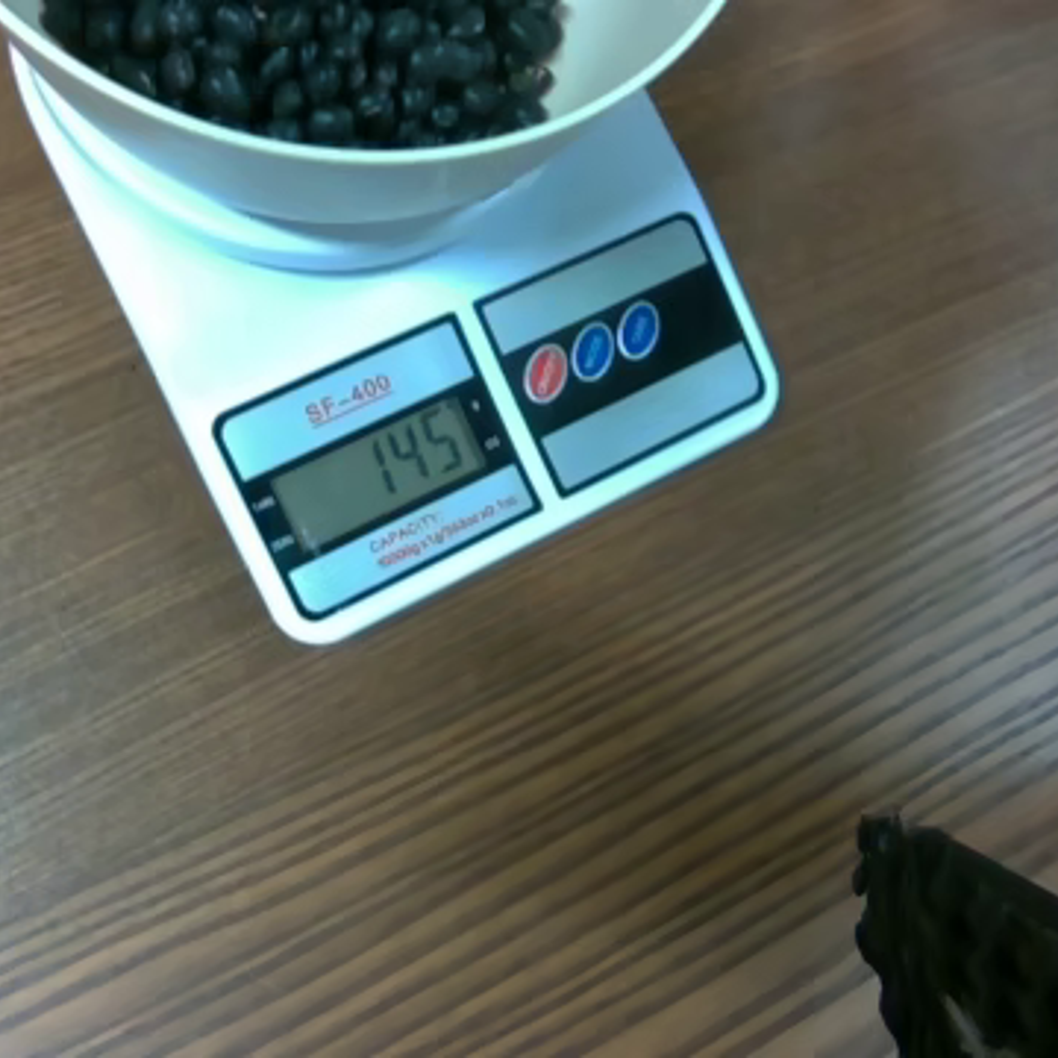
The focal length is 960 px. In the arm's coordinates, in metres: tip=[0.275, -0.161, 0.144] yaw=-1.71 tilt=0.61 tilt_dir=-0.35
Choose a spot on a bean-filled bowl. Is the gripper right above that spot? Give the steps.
Bean-filled bowl: pixel (336, 113)
Spot straight below the gripper: (349, 741)
Error right in the picture ~ -0.010 m
Error up in the picture ~ 0.138 m
Picture right, in the arm's axes = (cos(yaw), sin(yaw)) = (cos(-1.71), sin(-1.71)) = (-0.139, -0.990)
Picture up, in the arm's axes = (-sin(yaw), cos(yaw)) = (0.990, -0.139)
Move = error right * picture right + error up * picture up = -0.010 * (-0.139, -0.990) + 0.138 * (0.990, -0.139) = (0.138, -0.009) m
Target = tip + move = (0.275, -0.161) + (0.138, -0.009) = (0.413, -0.170) m
Length of the move = sqrt(0.138**2 + (-0.009)**2) = 0.138 m
Lined up (within 0.02 m)? 0.138 >= 0.02, so no
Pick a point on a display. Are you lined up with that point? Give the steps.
Display: pixel (415, 456)
Spot straight below the gripper: (349, 741)
Error right in the picture ~ 0.013 m
Error up in the picture ~ 0.072 m
Picture right, in the arm's axes = (cos(yaw), sin(yaw)) = (cos(-1.71), sin(-1.71)) = (-0.139, -0.990)
Picture up, in the arm's axes = (-sin(yaw), cos(yaw)) = (0.990, -0.139)
Move = error right * picture right + error up * picture up = 0.013 * (-0.139, -0.990) + 0.072 * (0.990, -0.139) = (0.069, -0.023) m
Target = tip + move = (0.275, -0.161) + (0.069, -0.023) = (0.344, -0.184) m
Length of the move = sqrt(0.069**2 + (-0.023)**2) = 0.073 m
Lined up (within 0.02 m)? 0.073 >= 0.02, so no
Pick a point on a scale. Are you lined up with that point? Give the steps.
Scale: pixel (448, 377)
Spot straight below the gripper: (349, 741)
Error right in the picture ~ 0.021 m
Error up in the picture ~ 0.092 m
Picture right, in the arm's axes = (cos(yaw), sin(yaw)) = (cos(-1.71), sin(-1.71)) = (-0.139, -0.990)
Picture up, in the arm's axes = (-sin(yaw), cos(yaw)) = (0.990, -0.139)
Move = error right * picture right + error up * picture up = 0.021 * (-0.139, -0.990) + 0.092 * (0.990, -0.139) = (0.088, -0.034) m
Target = tip + move = (0.275, -0.161) + (0.088, -0.034) = (0.363, -0.195) m
Length of the move = sqrt(0.088**2 + (-0.034)**2) = 0.094 m
Lined up (within 0.02 m)? 0.094 >= 0.02, so no
